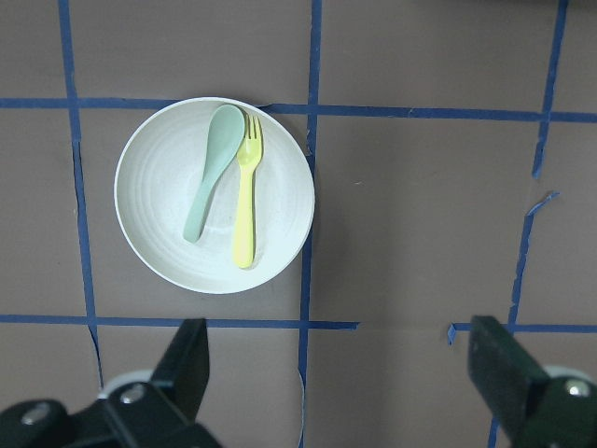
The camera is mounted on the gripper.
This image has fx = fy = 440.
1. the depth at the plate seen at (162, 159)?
approximately 44.7 cm
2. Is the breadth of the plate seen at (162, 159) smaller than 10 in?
yes
